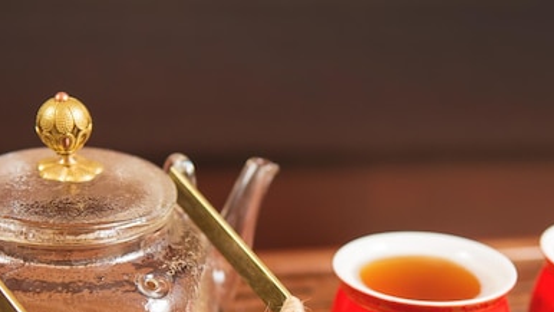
How far off is the teapot lid from whoever took this picture?
A) 480 mm B) 237 mm
A
Of the two, the teapot spout at x=241, y=219 and the glass teapot, which one is farther back?
A) the glass teapot B) the teapot spout
B
What's the distance to the white rim of teacup at x=431, y=246 from the camera position?
A) 2591 mm B) 541 mm C) 1184 mm
B
Depth to the surface at x=63, y=112, please.
A) 933 mm B) 471 mm
B
Between the white rim of teacup at x=431, y=246 and the teapot lid at x=63, y=187, how far is it?
A) 230 mm B) 148 mm
B
How far away does the surface at x=20, y=265 sit from the point where this was shot?
A) 279 mm B) 474 mm
B
